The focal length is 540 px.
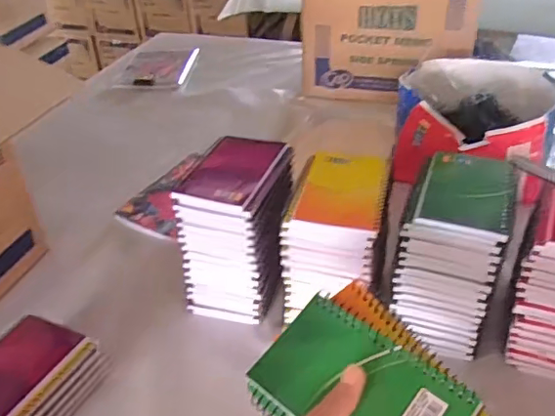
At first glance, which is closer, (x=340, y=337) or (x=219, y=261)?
(x=340, y=337)

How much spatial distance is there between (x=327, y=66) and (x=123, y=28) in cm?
146.4

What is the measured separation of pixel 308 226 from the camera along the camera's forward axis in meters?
0.51

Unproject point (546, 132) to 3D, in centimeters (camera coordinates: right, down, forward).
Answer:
(34.9, -9.8, 70.5)

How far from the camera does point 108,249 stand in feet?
2.32

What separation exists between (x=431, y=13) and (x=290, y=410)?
74.3 cm

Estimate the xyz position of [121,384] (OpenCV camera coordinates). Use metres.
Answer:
(-0.154, 0.175, 0.538)

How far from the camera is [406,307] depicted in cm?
55.3

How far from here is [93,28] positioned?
2194 millimetres

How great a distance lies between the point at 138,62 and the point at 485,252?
89.2cm

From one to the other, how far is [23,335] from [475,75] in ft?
2.37

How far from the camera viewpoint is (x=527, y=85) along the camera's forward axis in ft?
2.65

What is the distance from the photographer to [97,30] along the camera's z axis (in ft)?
7.24

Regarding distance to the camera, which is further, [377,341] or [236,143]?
[236,143]

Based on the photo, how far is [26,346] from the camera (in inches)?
21.53

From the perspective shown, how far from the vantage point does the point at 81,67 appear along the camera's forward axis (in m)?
2.24

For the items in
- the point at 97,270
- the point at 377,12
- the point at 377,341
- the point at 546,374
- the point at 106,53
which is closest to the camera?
the point at 377,341

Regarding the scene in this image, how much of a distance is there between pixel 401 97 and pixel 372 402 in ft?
1.75

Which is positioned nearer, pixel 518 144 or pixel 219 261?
pixel 219 261

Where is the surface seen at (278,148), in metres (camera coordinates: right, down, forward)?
(0.002, -0.066, 0.606)

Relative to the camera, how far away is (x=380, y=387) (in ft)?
1.16

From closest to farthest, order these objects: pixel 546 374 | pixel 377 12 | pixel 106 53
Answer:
pixel 546 374 < pixel 377 12 < pixel 106 53

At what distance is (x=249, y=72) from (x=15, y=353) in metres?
0.81
